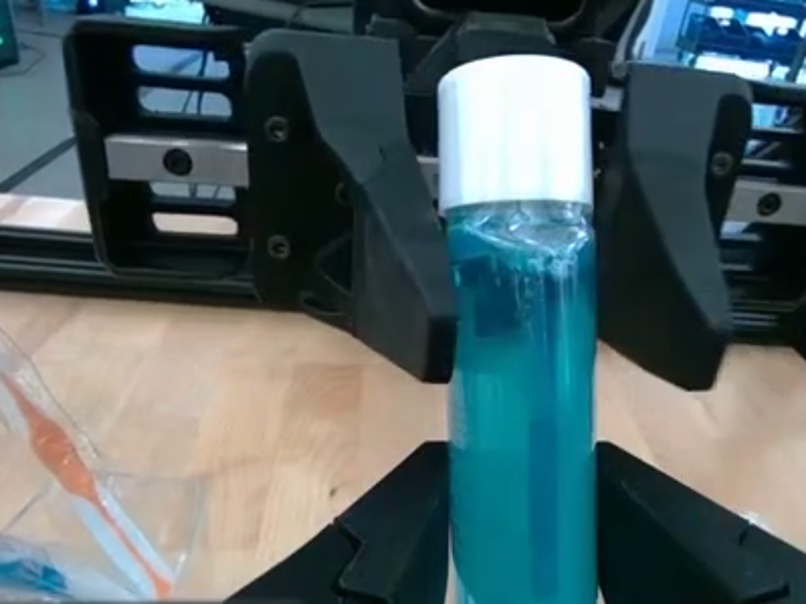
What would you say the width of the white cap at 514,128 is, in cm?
Around 2.1cm.
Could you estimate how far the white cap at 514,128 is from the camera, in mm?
Around 87mm.
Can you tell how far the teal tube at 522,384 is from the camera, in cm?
Around 8.7cm.
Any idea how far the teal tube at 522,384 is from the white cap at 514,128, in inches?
Around 1.3in.
